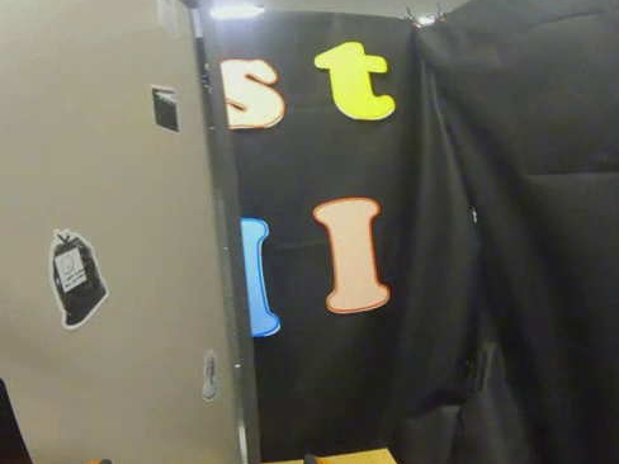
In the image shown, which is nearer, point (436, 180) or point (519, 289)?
point (519, 289)

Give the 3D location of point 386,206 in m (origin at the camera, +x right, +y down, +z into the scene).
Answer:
(0.184, -0.072, 0.961)

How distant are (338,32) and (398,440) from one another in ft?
4.043

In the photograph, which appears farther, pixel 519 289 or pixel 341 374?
pixel 341 374

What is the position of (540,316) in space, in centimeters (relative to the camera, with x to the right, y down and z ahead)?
(48.2, 16.3, 72.4)

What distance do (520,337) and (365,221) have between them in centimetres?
45.5

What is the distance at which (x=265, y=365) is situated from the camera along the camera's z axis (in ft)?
2.816

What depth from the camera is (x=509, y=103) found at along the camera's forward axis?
766 mm

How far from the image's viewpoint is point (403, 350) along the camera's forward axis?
3.157 ft

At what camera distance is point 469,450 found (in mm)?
825

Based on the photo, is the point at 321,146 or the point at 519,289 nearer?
the point at 519,289

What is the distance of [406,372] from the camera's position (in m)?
0.958

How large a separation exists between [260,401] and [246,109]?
2.464 feet

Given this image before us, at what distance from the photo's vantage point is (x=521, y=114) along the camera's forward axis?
2.429 feet

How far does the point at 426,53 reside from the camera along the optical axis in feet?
3.224

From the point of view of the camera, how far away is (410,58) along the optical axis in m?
1.023

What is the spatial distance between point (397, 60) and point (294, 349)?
885mm

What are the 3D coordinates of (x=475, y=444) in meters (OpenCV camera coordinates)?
(0.441, 0.543, 0.817)

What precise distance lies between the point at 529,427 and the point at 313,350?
555 millimetres

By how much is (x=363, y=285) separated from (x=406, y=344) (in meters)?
0.207

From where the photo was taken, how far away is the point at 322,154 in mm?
926
